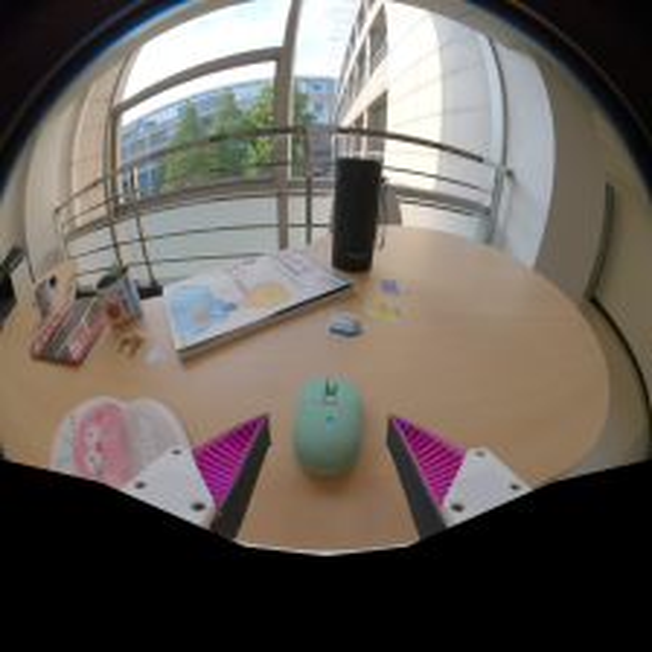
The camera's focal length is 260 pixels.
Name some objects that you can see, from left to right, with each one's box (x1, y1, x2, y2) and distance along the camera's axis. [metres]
1. magazine: [163, 250, 352, 358], 0.349 m
2. green computer mouse: [294, 375, 361, 474], 0.198 m
3. black tumbler: [332, 157, 381, 271], 0.407 m
4. yellow sticker: [367, 303, 402, 323], 0.372 m

